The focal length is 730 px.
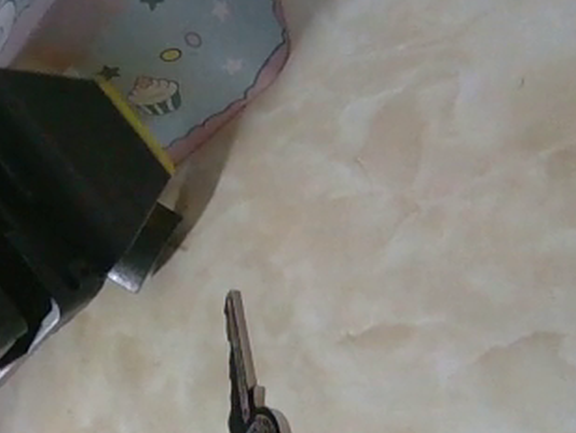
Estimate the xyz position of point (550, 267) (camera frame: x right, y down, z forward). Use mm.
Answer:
(55, 11, 156)

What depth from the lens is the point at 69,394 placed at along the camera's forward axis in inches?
11.12

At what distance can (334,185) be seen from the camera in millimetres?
207

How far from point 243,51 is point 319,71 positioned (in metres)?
0.024

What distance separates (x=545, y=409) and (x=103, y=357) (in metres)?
0.174

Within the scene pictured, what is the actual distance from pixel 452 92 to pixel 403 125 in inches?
0.61

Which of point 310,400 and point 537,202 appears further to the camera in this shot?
point 310,400

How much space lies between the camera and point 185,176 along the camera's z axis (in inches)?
10.30

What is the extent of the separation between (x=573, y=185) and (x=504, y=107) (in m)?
0.027

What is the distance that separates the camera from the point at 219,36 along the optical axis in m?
0.216

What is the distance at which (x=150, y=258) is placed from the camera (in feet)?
0.822

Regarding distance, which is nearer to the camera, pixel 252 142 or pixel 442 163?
pixel 442 163

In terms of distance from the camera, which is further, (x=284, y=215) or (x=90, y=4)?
(x=284, y=215)

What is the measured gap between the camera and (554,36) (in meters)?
0.169

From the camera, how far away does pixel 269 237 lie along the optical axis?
0.221m

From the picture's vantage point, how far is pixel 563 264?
0.154 metres

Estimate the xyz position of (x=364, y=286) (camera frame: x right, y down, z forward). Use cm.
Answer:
(2.0, 1.8, 19.0)

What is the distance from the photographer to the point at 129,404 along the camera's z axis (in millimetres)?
252

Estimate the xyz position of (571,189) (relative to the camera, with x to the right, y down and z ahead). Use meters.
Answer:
(0.059, -0.006, 0.157)

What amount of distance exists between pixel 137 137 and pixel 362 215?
0.220 feet

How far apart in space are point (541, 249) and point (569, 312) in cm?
1.5

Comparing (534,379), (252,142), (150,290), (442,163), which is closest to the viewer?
(534,379)

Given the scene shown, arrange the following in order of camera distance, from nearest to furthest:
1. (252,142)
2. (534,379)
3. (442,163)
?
(534,379), (442,163), (252,142)
